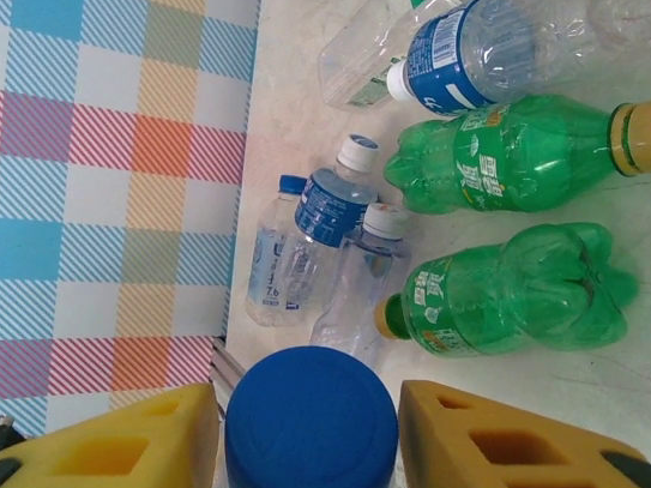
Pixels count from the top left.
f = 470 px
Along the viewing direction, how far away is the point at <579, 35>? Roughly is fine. 8in
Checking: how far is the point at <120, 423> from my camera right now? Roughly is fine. 3in
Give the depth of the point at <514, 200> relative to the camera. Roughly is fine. 10in
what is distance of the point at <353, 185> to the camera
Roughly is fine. 15in
